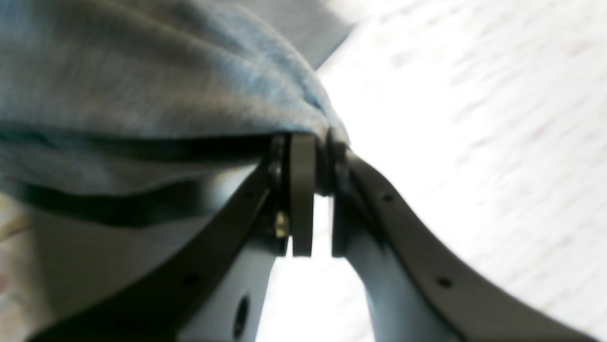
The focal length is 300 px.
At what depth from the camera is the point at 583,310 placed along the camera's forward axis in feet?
0.919

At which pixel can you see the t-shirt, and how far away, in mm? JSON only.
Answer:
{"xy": [131, 78], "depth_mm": 135}

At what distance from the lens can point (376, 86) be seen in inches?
10.06

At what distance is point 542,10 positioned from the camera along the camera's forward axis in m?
0.311

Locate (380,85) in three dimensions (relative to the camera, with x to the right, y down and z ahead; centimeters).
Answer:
(6.7, -7.4, 25.7)

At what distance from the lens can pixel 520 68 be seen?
0.295 m

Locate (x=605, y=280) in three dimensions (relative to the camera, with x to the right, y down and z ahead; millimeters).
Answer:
(312, 114, 289)

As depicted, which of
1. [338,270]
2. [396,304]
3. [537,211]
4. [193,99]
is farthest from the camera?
[537,211]

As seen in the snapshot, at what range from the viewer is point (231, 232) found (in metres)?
0.071

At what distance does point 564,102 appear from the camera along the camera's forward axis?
0.993 feet

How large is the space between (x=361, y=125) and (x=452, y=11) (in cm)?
15.6

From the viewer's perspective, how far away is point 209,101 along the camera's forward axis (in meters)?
0.129

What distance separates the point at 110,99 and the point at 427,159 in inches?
9.16

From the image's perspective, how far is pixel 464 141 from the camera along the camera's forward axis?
270 mm

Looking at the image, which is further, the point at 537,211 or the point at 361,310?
the point at 537,211

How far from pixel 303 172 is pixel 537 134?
31.0cm

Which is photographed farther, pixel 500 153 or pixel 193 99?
pixel 500 153

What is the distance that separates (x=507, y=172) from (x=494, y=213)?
42mm
